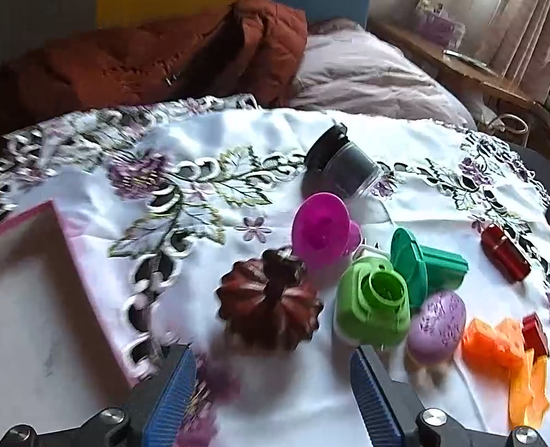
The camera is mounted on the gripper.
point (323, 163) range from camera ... 30.4 centimetres.
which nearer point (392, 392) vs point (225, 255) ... Point (392, 392).
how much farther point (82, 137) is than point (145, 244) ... 7.1 centimetres.
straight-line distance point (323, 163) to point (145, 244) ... 17.1 centimetres.
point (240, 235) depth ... 25.8 centimetres.
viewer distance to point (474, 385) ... 19.9 centimetres.
